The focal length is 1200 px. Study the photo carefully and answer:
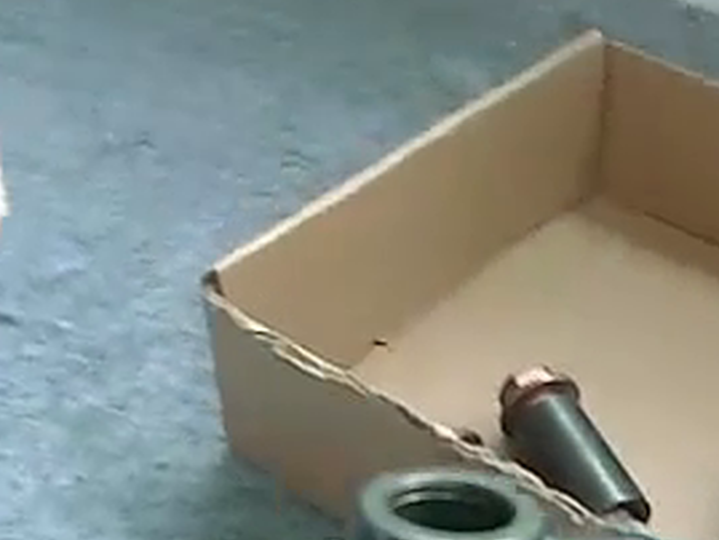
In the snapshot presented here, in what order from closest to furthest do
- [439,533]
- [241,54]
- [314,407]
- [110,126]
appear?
1. [439,533]
2. [314,407]
3. [110,126]
4. [241,54]

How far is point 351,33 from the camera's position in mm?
462

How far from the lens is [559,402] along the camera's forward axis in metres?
0.272

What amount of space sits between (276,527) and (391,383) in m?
0.052

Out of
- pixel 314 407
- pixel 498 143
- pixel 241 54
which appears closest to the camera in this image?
pixel 314 407

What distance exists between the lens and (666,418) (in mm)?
292

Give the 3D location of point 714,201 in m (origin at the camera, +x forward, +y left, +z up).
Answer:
(0.340, -0.102, 0.020)

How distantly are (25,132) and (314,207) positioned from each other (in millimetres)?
163

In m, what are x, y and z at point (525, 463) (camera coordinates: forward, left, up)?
(0.273, -0.038, -0.045)

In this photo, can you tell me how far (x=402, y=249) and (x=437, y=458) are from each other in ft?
0.291

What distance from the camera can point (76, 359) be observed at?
0.315 m

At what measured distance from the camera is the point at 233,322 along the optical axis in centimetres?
25.2

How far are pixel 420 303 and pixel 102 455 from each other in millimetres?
90

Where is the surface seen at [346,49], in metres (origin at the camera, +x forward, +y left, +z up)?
(0.452, 0.004, 0.081)

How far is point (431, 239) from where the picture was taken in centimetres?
31.4

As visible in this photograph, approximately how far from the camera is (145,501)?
0.276 meters

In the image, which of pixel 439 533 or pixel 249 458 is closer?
pixel 439 533

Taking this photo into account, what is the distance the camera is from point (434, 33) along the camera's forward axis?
1.524 ft

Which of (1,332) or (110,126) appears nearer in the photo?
(1,332)

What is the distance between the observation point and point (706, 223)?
345mm

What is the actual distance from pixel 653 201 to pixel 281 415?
0.494ft

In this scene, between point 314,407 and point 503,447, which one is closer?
point 314,407

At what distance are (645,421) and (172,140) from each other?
0.187 metres
